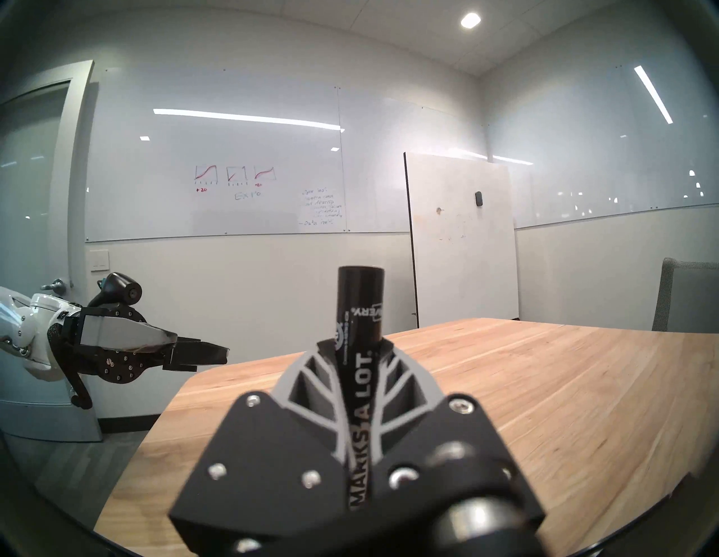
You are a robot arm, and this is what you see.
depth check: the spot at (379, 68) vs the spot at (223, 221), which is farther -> the spot at (379, 68)
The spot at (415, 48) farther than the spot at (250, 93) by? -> about 0.57 metres
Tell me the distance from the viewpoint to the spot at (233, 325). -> about 1.77 metres
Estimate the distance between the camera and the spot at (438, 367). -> about 0.53 metres
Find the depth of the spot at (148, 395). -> about 1.53 metres
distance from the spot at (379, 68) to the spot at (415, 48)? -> about 0.52 metres
